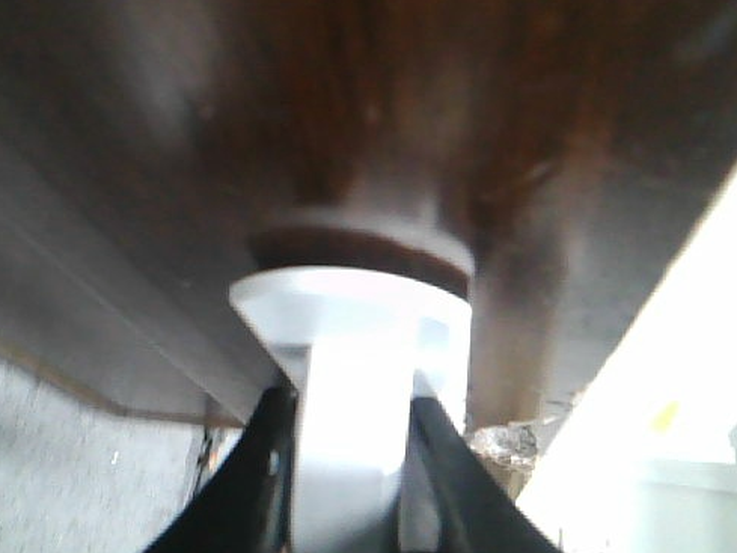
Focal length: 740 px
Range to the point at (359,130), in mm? 68 millimetres
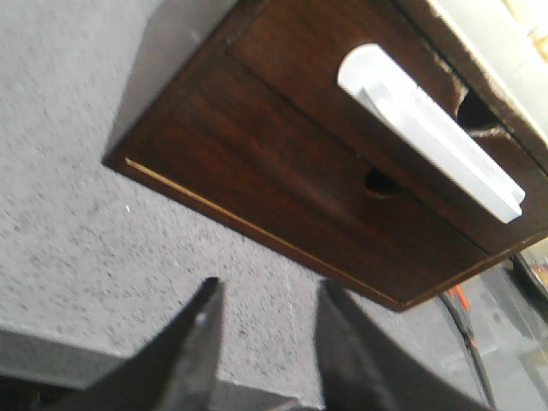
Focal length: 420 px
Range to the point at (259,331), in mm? 308 millimetres
